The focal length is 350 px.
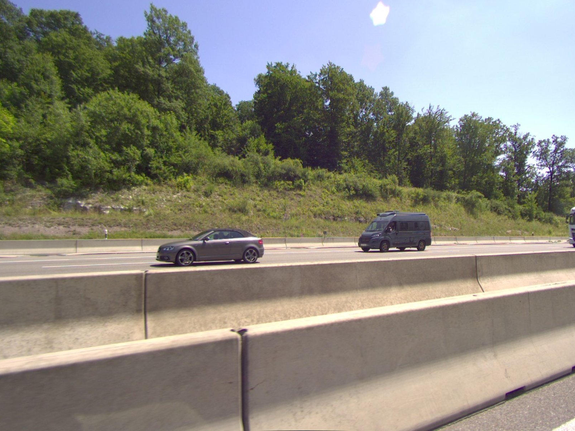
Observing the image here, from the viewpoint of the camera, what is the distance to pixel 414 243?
24060mm

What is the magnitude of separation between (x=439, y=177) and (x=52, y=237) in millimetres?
67832

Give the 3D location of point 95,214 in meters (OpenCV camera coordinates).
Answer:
(-14.20, -0.05, 27.03)

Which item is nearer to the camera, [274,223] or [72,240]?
[72,240]

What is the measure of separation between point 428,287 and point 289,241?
31.3 ft

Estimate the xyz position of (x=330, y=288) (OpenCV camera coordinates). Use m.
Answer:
(0.63, 1.04, 5.15)

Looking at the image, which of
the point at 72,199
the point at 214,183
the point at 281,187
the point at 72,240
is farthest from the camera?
the point at 281,187

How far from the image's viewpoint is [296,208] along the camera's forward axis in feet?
122

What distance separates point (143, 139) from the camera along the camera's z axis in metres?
33.0

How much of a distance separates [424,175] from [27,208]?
58.9 m

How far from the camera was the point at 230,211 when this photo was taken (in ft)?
108

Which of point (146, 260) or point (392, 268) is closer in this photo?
point (392, 268)

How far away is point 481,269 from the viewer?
6.93 meters

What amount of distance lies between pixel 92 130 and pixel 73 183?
5.41 meters

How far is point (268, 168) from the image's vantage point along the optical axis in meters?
39.6

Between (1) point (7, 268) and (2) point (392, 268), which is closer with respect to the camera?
(2) point (392, 268)

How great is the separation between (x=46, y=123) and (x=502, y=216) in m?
59.0

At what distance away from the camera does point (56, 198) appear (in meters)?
27.5

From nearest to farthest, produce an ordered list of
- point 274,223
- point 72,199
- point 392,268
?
point 392,268 → point 72,199 → point 274,223

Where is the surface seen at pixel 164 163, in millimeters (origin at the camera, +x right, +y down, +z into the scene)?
(-11802, -4855, 34984)

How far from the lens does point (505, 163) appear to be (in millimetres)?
75469

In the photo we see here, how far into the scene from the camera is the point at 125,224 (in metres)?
27.2

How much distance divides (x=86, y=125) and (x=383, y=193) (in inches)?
1344
